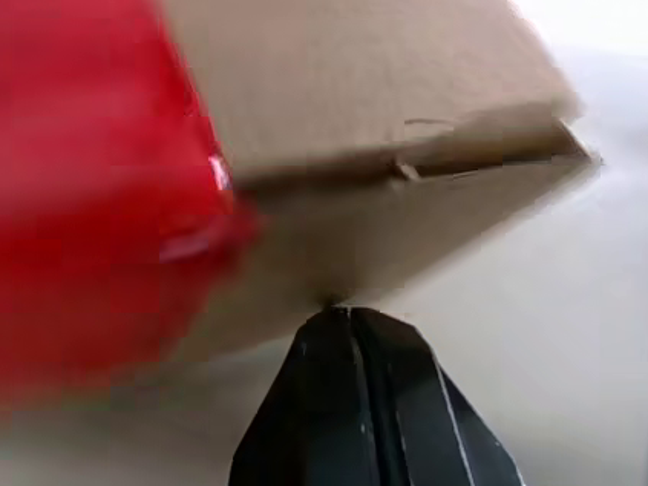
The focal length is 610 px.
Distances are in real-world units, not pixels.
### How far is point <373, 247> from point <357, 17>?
29 mm

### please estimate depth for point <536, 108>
75 mm

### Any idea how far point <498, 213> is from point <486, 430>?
36 mm

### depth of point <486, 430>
66 mm

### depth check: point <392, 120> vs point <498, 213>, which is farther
point <498, 213>

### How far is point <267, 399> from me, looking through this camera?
70 mm

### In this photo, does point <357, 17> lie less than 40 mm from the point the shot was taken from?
no

